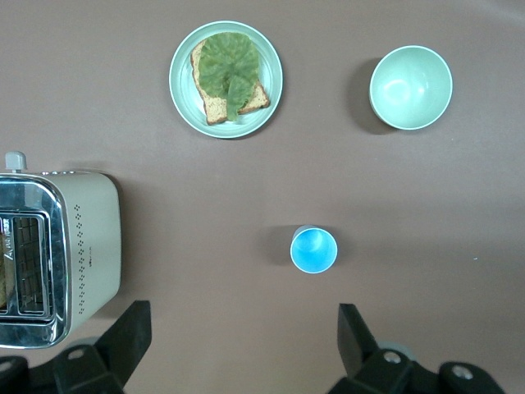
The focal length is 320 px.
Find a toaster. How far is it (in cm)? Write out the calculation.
Pixel: (61, 249)
Endpoints: (60, 171), (60, 341)
Apparent span = 341 - 171 = 170 px
True span ~ 25.2 cm
Depth = focal length * true span / apparent span = 320 * 25.2 / 170 = 47.4 cm
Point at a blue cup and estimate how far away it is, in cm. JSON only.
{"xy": [314, 246], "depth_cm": 59.2}
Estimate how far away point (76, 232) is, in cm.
45.9
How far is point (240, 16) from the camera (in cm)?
56.2
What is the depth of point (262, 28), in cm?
56.3
